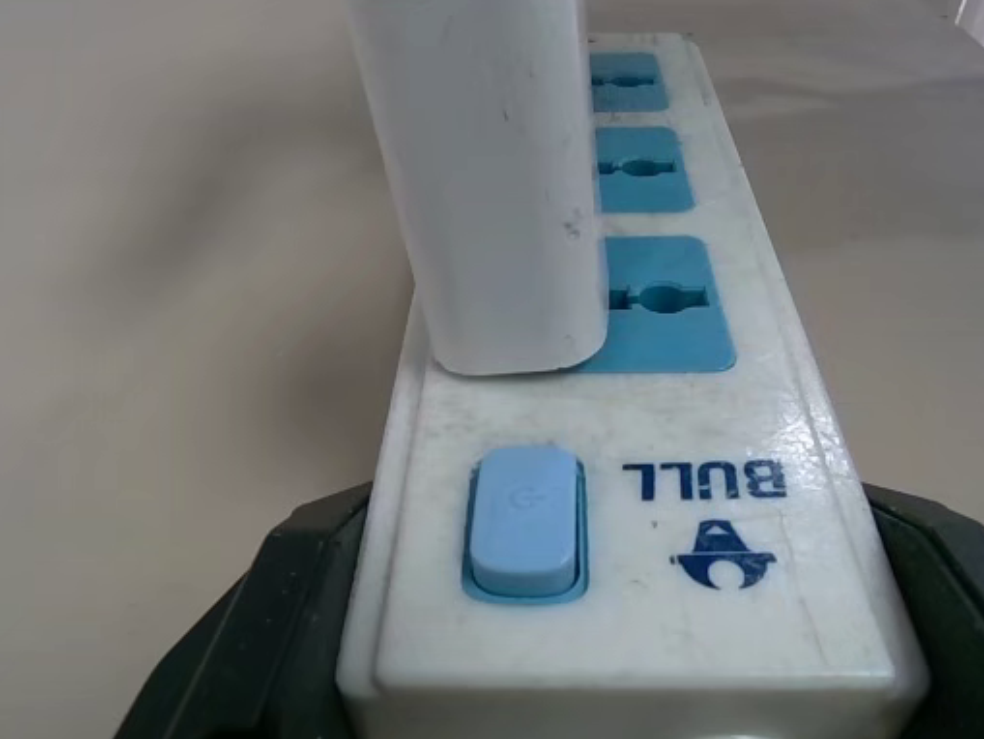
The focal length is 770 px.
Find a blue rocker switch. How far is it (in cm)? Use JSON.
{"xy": [526, 523], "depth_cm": 8.1}
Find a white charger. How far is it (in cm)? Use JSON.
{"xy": [482, 167], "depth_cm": 8.0}
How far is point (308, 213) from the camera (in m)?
0.193
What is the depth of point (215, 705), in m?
0.062
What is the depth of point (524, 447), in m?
0.088
